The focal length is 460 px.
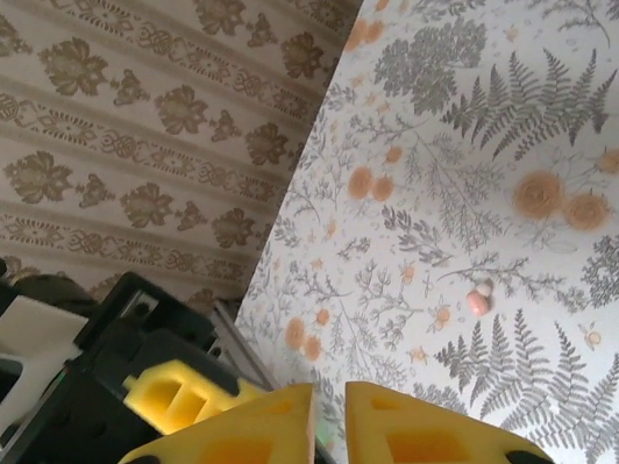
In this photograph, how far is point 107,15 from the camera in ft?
1.776

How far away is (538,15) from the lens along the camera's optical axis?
0.391 meters

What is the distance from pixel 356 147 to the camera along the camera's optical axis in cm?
55.3

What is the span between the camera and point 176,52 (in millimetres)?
592

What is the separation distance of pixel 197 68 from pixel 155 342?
53.3 centimetres

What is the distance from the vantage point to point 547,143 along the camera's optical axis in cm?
35.9

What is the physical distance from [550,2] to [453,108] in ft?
0.392

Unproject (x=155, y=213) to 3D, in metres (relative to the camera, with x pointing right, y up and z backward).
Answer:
(-0.219, 0.026, -0.654)

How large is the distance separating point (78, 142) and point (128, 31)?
0.150 meters

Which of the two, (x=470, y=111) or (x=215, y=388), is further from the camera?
(x=470, y=111)

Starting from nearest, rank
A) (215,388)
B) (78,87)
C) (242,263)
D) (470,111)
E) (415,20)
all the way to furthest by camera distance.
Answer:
1. (215,388)
2. (470,111)
3. (415,20)
4. (78,87)
5. (242,263)

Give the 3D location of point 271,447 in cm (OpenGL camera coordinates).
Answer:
(-0.6, -3.3, -6.9)

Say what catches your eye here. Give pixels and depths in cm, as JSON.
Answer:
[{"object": "pinkish earbud", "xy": [479, 298], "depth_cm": 36.4}]

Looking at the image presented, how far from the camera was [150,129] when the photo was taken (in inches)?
24.04

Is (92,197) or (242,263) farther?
(242,263)

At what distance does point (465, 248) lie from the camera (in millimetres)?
399

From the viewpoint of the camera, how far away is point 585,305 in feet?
1.020

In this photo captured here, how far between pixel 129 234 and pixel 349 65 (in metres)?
0.383
